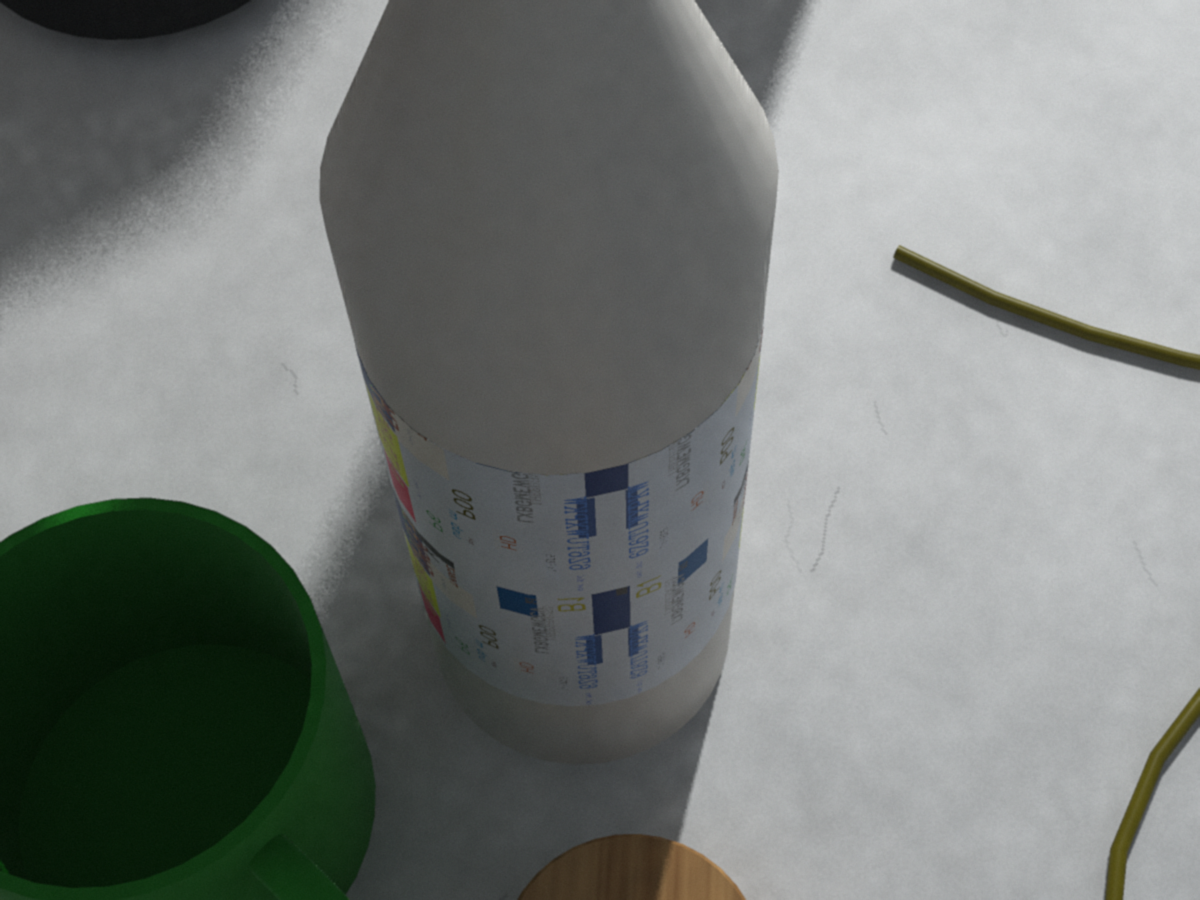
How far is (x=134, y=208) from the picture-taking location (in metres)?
0.525

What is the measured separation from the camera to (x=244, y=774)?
1.428 feet

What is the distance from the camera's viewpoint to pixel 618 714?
1.353 feet

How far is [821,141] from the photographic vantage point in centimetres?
53.2

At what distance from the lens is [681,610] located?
0.377 m

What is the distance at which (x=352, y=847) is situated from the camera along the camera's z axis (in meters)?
0.415

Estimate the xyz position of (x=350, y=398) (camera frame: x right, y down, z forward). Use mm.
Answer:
(-69, -14, 492)

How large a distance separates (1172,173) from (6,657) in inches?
13.76

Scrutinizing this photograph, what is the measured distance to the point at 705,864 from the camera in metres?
0.401

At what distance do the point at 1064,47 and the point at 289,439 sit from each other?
10.42 inches

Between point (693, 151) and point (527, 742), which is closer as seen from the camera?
point (693, 151)

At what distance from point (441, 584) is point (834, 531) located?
135 millimetres

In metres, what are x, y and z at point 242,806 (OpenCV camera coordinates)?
(-0.086, 0.086, 0.431)

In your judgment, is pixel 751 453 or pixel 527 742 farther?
pixel 751 453

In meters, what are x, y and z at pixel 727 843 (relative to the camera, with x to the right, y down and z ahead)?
(0.031, 0.095, 0.429)

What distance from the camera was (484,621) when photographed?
0.374m

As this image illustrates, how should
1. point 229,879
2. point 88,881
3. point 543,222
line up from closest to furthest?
point 543,222, point 229,879, point 88,881

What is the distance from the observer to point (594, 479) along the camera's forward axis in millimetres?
311

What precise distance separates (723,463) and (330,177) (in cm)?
9.5

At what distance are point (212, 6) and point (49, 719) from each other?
0.231m

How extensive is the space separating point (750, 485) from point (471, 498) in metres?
0.165

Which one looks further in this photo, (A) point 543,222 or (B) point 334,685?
(B) point 334,685

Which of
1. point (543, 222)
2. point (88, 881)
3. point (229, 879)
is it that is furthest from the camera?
point (88, 881)
